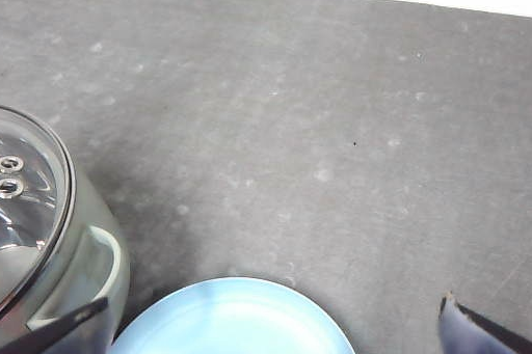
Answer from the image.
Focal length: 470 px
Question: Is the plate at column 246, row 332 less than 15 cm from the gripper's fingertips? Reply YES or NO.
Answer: NO

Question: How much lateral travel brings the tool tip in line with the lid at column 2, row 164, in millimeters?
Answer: Left: 216 mm

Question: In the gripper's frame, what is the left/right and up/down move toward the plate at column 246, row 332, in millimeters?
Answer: Left: 24 mm and down: 151 mm

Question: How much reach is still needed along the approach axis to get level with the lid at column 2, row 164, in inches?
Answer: About 9.8 in

